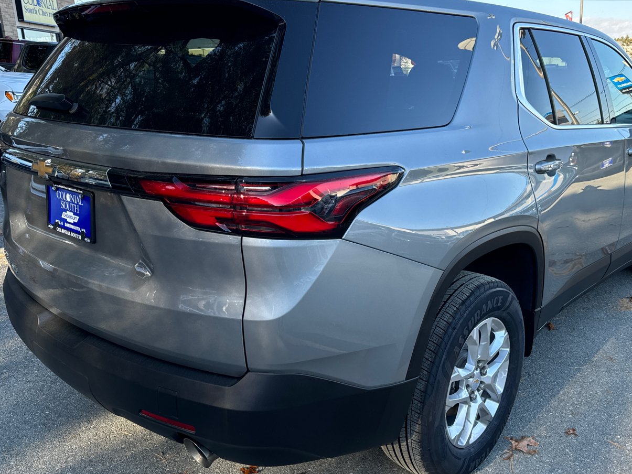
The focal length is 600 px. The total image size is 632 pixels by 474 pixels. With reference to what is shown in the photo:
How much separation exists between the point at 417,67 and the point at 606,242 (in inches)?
71.6

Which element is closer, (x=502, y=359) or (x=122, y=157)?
(x=122, y=157)

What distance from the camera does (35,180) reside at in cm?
226

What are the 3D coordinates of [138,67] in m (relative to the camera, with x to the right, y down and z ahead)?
(-0.59, -0.56, 2.04)

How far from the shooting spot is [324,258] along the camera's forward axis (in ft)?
5.60

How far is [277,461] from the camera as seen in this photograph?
1880 mm

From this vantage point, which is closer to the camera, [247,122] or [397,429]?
[247,122]

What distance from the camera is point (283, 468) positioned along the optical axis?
2.53m

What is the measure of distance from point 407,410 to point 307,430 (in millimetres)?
403

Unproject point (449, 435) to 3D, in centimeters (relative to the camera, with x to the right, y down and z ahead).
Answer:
(52, 78, 231)

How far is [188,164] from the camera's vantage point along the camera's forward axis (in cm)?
171

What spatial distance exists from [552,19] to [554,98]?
48cm

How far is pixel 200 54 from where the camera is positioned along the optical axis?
1904mm

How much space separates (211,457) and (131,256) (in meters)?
0.69

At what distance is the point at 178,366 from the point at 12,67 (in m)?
13.4

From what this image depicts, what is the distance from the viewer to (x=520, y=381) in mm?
3003

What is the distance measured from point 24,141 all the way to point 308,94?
118 cm

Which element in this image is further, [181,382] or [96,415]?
[96,415]

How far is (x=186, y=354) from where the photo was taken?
5.96ft

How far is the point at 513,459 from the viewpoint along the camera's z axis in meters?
2.55

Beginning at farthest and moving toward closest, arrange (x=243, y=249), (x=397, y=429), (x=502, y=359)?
(x=502, y=359) > (x=397, y=429) > (x=243, y=249)

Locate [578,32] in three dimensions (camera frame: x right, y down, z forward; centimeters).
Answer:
(145, -113, 324)

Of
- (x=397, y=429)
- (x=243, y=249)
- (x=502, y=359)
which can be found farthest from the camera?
(x=502, y=359)
